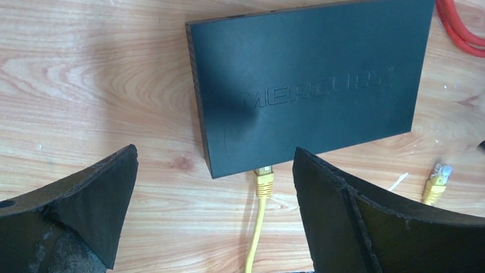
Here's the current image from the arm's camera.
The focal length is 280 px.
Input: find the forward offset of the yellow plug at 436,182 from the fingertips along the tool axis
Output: 4.1 centimetres
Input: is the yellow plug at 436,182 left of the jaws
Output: no
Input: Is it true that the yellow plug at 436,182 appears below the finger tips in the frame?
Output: yes
